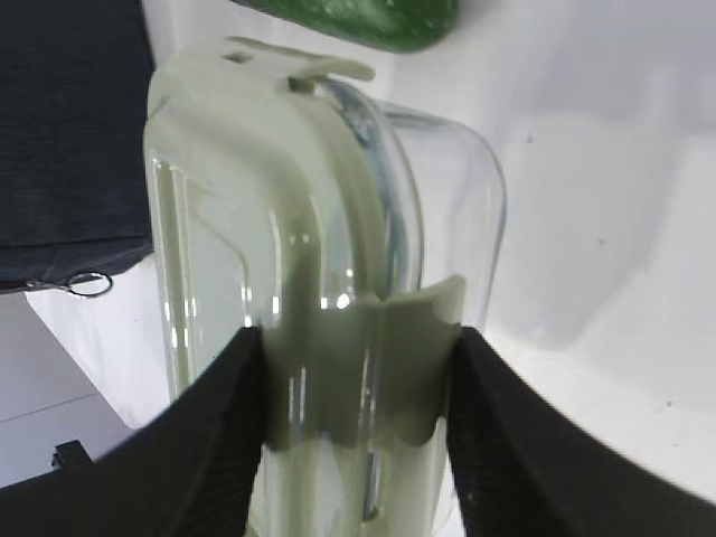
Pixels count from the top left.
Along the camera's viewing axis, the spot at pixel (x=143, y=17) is 14.3 in out.
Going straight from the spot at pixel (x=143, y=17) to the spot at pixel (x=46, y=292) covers 19.2 in.
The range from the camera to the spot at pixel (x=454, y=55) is 7.9 in.
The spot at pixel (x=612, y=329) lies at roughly 6.9 in from the camera.
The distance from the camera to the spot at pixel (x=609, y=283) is 6.8 in.
